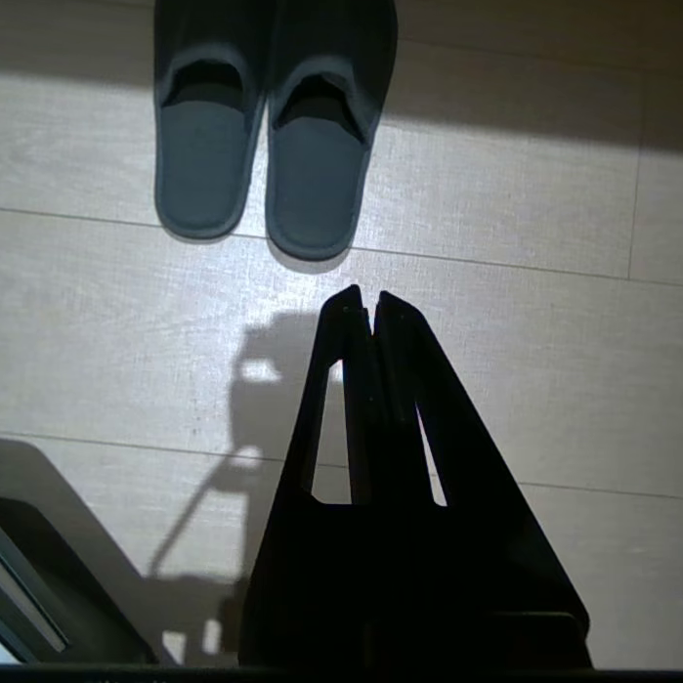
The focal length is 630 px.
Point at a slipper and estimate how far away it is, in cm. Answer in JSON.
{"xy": [212, 15], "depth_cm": 50.0}
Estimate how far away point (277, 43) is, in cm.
53.2
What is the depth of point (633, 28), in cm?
58.3
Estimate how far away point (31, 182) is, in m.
0.556
